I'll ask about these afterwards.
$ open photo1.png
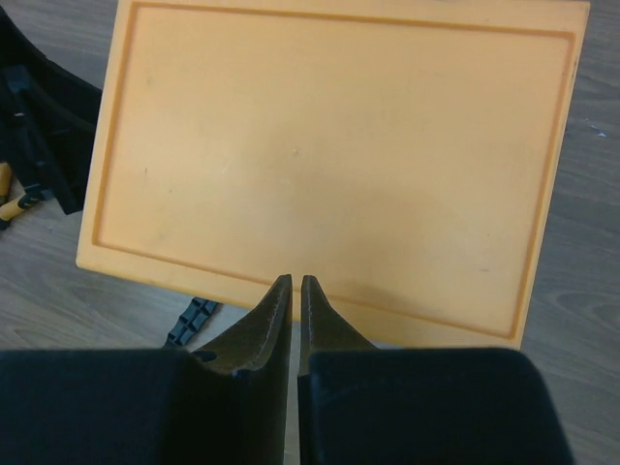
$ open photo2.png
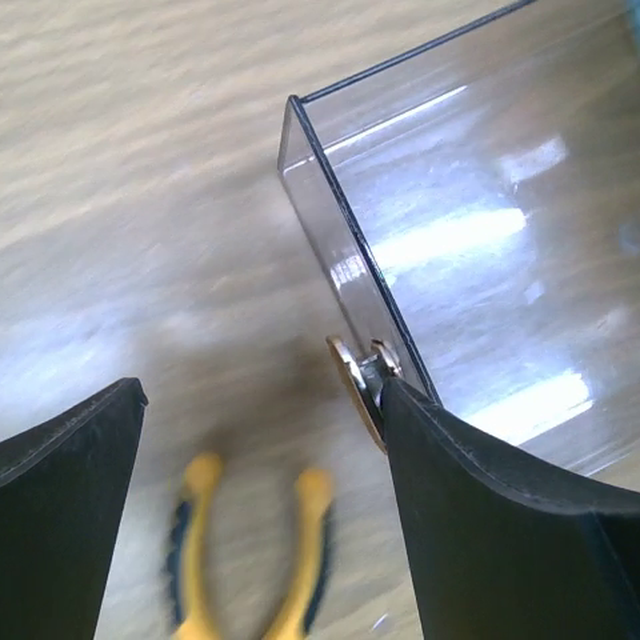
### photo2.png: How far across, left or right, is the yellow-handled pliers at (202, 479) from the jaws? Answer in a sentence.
That's 2.0 centimeters to the left.

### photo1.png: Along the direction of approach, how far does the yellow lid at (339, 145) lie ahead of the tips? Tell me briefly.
Around 6.9 centimeters forward.

